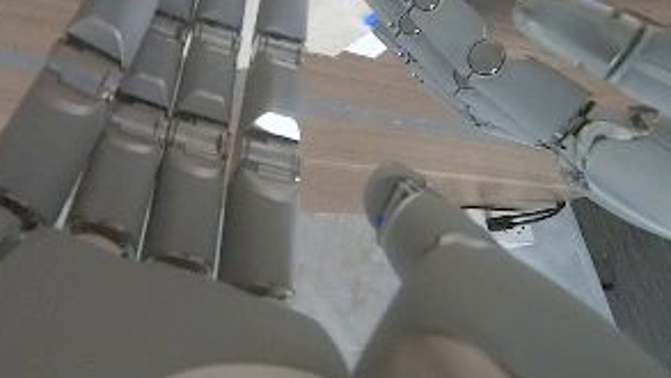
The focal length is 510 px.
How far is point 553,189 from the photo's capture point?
735mm

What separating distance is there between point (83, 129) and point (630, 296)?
1.897m

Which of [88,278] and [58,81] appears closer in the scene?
[88,278]

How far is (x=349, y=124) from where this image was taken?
39.6 centimetres

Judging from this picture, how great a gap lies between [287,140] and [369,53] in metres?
0.189

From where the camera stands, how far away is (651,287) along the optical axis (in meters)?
1.729

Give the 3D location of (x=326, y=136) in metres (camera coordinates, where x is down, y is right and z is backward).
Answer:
(-0.040, -0.010, -0.412)

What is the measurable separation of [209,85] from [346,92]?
23.1 cm

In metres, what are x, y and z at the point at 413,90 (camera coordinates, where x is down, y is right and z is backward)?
(-0.062, 0.048, -0.360)

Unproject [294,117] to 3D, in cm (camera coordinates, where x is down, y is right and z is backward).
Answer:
(-1.6, -1.1, -12.2)

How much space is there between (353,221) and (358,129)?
0.291 meters

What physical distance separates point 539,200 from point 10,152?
0.784 metres

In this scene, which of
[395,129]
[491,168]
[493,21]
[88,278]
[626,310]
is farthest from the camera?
[626,310]

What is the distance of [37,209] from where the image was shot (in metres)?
0.079

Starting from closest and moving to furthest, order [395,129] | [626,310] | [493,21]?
[493,21], [395,129], [626,310]

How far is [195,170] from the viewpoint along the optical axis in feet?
0.363

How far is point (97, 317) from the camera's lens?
60mm

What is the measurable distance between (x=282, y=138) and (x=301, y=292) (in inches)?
19.31

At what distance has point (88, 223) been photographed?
0.293 ft

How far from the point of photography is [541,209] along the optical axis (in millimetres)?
793

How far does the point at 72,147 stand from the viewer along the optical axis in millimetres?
90

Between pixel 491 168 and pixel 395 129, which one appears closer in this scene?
pixel 395 129

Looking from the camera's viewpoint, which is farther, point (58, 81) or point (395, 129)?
point (395, 129)
